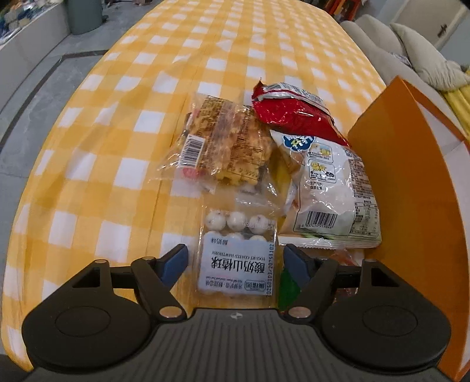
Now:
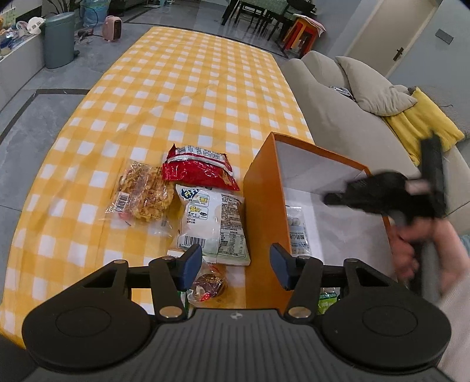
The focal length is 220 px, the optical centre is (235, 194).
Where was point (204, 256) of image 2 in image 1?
[330, 239]
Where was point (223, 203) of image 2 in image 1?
[349, 158]
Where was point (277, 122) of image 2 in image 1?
[359, 76]
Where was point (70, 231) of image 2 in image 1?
[100, 203]
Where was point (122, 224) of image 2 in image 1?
[192, 188]
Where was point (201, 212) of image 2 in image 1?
[327, 172]
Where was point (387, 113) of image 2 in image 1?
[444, 88]
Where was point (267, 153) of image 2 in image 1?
[394, 102]
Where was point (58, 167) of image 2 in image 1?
[84, 108]
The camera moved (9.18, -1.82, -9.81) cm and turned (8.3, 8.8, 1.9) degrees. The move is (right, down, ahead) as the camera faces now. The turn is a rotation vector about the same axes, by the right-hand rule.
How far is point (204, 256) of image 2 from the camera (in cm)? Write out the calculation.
In image 1: (330, 239)
Lens distortion: too large to triangulate
Depth ≈ 26.9 cm
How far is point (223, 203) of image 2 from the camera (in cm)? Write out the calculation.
In image 1: (349, 158)
Lens distortion: too large to triangulate
Depth ≈ 29.2 cm
